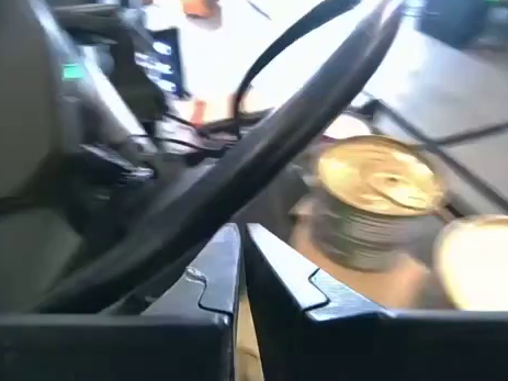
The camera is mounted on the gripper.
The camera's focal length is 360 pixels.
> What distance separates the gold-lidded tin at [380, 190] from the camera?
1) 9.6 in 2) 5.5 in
1)
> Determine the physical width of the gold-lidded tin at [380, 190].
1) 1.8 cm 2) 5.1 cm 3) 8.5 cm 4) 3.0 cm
3)
